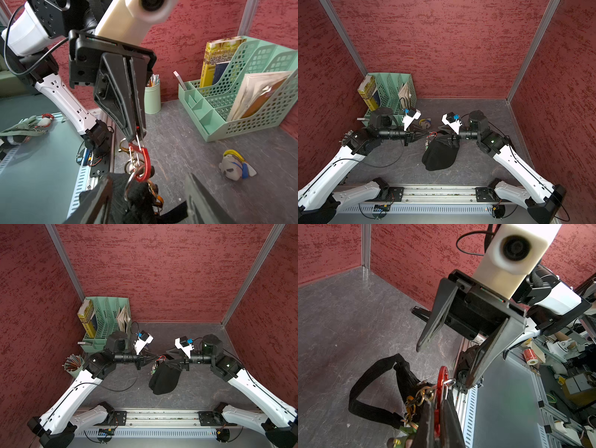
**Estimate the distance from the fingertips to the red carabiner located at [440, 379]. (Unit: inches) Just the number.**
0.8

